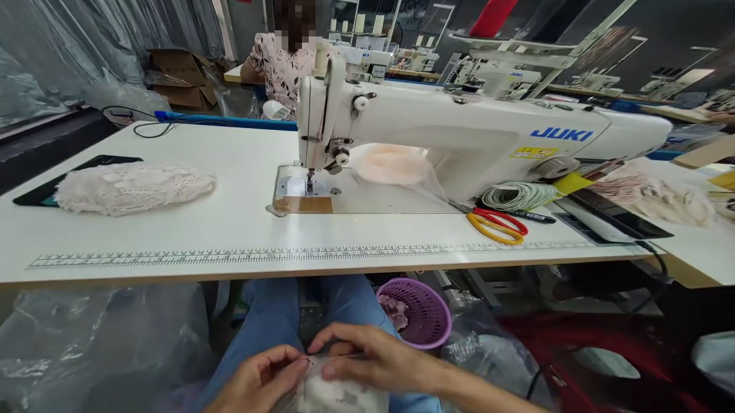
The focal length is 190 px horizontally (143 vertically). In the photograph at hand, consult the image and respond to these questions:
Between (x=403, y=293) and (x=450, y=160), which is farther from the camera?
(x=403, y=293)

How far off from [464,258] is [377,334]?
0.195 meters

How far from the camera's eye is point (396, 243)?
31.5cm

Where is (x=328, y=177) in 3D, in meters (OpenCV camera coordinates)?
(-0.084, -0.080, 0.399)

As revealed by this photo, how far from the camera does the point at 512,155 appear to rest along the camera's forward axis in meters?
0.348

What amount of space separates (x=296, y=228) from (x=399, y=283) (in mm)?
802

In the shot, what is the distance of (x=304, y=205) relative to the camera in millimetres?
324

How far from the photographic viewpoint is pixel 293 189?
1.139 ft

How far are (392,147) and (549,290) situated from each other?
1425 millimetres

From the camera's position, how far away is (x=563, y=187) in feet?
1.378

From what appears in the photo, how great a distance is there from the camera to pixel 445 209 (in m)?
0.416

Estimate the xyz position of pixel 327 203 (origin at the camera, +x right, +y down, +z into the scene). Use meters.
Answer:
(-0.074, -0.007, 0.341)

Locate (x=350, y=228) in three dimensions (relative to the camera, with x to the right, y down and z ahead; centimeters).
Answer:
(-2.9, 4.7, 31.0)

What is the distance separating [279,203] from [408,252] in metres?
0.234

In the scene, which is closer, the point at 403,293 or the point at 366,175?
the point at 366,175

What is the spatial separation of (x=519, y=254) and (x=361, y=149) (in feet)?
1.278

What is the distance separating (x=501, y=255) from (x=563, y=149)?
0.753 feet

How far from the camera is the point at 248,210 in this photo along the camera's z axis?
0.280 m

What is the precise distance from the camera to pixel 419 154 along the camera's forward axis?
50.0 centimetres

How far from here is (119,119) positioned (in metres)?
1.125
